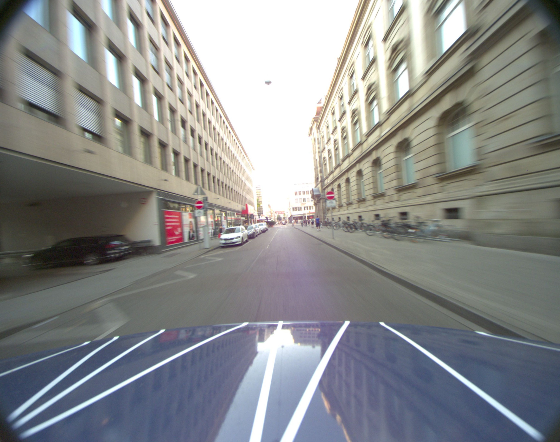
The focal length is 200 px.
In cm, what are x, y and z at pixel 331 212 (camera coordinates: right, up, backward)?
(774, 165, -3041)

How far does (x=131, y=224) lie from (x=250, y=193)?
40.1 metres

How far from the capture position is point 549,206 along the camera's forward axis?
4.83m

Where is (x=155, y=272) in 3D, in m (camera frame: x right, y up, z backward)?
(-5.46, -2.12, -8.54)

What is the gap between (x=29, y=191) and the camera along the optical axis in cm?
945

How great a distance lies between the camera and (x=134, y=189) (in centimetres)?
1089

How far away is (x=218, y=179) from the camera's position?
25.5 meters

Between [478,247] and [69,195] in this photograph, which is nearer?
[478,247]

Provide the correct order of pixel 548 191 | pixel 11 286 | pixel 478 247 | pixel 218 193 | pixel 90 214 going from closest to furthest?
pixel 548 191 < pixel 478 247 < pixel 11 286 < pixel 90 214 < pixel 218 193

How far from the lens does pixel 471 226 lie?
294 inches

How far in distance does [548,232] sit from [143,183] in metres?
16.0

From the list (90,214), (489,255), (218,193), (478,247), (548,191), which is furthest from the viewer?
(218,193)

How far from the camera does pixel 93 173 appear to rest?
27.1ft

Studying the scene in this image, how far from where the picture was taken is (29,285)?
7.54 metres

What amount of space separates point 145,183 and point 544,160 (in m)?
16.0

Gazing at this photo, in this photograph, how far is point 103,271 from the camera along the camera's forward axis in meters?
8.87

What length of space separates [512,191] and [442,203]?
3.23 metres

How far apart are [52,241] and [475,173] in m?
22.5

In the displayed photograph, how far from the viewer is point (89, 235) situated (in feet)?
40.5

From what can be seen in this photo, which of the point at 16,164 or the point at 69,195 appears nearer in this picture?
the point at 16,164

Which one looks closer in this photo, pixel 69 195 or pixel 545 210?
pixel 545 210

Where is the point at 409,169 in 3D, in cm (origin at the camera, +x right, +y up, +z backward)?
(785, 328, -1199)

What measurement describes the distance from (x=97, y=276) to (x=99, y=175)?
4.32 meters
